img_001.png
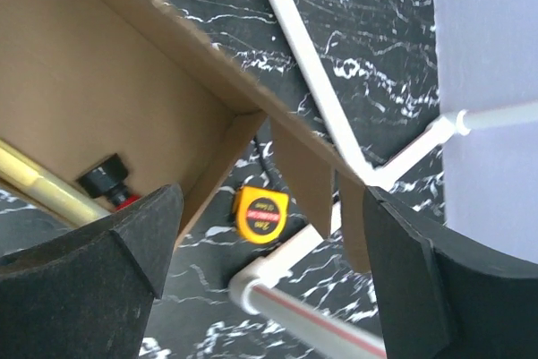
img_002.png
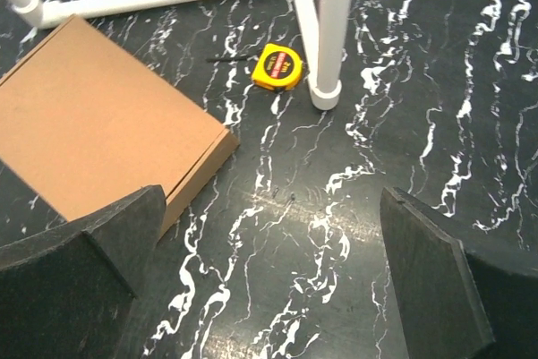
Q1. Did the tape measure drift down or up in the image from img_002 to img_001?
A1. down

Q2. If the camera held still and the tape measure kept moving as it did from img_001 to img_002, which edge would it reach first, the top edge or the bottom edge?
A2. the top edge

